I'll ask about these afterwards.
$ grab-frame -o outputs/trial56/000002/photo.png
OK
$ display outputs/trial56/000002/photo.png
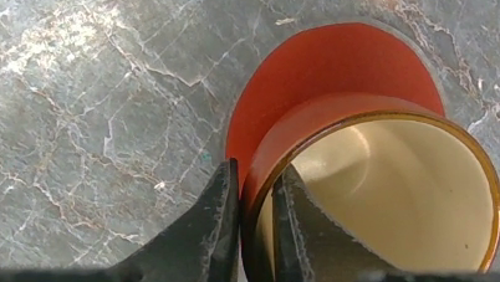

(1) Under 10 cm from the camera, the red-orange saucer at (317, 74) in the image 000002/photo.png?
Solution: No
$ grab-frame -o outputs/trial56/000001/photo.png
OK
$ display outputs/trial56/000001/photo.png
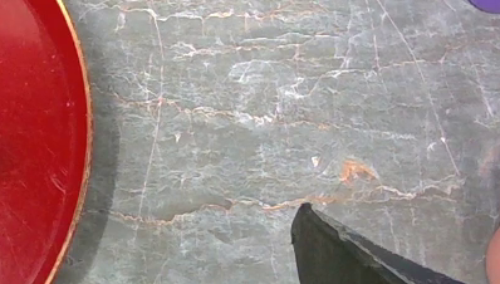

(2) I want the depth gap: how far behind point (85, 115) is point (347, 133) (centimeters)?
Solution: 5.7 cm
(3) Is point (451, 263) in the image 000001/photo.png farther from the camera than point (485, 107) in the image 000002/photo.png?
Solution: Yes
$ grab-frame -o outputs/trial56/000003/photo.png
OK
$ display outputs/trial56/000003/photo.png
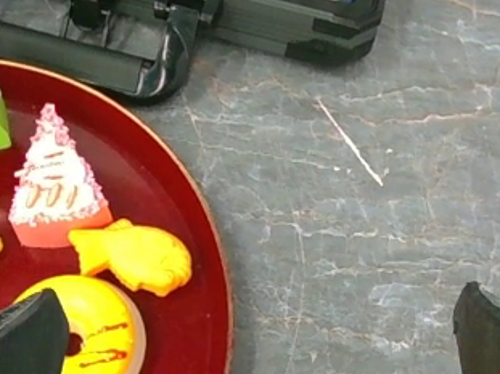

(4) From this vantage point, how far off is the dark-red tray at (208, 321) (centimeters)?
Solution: 35.2 cm
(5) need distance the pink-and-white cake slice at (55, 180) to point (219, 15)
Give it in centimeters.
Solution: 13.4 cm
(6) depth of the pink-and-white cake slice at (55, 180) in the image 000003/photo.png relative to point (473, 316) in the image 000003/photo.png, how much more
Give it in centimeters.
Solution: 21.0 cm
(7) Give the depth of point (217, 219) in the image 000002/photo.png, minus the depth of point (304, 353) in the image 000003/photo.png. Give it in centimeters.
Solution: -25.5 cm
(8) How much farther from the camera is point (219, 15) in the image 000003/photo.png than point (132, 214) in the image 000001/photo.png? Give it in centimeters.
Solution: 13.9 cm
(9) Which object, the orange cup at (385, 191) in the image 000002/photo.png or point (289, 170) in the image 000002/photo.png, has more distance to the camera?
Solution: The orange cup at (385, 191) in the image 000002/photo.png
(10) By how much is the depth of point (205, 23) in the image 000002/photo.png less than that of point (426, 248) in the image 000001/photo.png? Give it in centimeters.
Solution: 10.9 cm
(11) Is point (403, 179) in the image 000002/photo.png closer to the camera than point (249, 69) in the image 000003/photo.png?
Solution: Yes
